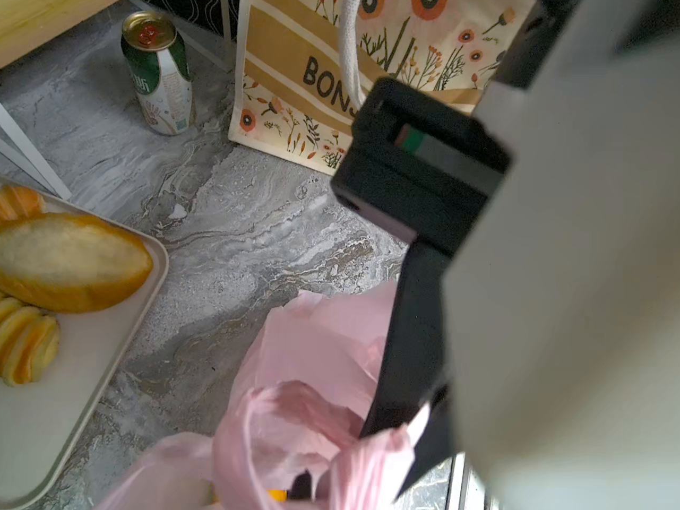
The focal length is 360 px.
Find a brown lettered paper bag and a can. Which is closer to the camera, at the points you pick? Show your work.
Brown lettered paper bag: at (435, 41), depth: about 29.2 cm
Can: at (151, 39), depth: about 37.5 cm
Comparison: 29.2 < 37.5
Closer: brown lettered paper bag
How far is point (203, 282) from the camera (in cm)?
41.6
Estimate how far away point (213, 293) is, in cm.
41.3
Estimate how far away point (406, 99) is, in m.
0.086
